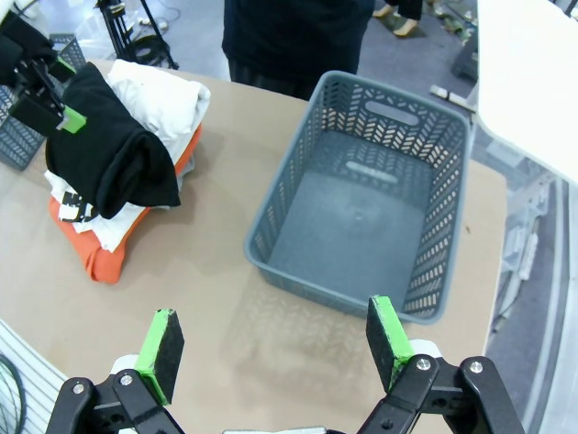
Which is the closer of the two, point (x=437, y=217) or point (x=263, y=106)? point (x=437, y=217)
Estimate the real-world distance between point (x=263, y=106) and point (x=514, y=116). ~549 mm
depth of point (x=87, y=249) ~418 mm
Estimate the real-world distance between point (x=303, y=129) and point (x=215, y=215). ~186 mm
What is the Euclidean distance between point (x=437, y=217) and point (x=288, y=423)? ~343 mm
